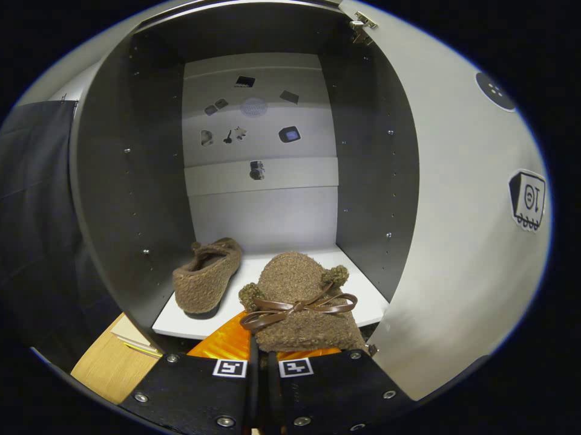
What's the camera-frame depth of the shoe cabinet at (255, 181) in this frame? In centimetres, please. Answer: 40.5 cm
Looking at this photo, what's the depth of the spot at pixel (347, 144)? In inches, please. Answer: 13.9 in
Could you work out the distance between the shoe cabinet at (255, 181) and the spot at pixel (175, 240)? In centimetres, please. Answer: 21.2 cm
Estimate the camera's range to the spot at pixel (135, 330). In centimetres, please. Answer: 31.6 cm
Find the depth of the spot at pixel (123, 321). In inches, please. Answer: 13.1 in
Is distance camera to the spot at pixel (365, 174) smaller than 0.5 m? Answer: yes
